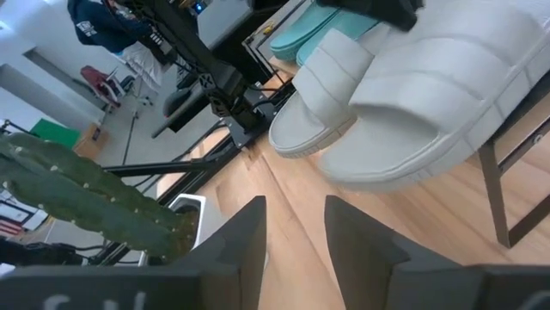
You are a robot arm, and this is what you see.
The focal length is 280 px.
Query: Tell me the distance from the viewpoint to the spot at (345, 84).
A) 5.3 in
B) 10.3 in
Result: B
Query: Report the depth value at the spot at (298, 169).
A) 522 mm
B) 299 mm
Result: A
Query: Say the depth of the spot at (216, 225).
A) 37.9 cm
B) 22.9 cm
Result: A
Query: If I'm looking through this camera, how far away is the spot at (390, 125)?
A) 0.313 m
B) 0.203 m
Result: B
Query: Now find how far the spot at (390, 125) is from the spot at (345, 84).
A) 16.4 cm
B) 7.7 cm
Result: B
